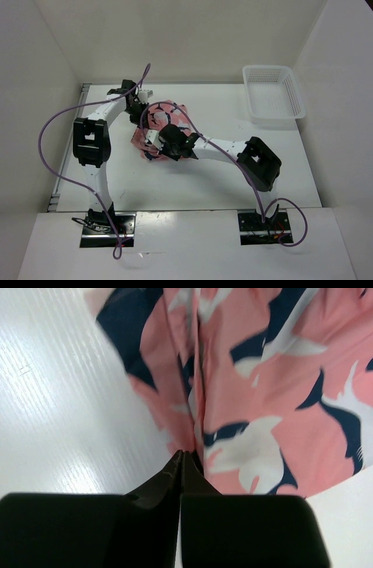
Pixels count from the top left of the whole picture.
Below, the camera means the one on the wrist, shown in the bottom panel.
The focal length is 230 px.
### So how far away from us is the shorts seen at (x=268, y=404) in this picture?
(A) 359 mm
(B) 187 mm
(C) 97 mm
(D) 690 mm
B

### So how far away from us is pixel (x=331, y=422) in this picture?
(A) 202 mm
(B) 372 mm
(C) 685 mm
A

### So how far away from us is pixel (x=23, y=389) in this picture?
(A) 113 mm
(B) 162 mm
B

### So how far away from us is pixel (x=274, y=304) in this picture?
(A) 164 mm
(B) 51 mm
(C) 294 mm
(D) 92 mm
A

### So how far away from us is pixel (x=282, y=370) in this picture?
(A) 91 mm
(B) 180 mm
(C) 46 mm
B

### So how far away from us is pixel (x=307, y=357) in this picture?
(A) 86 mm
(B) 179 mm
B

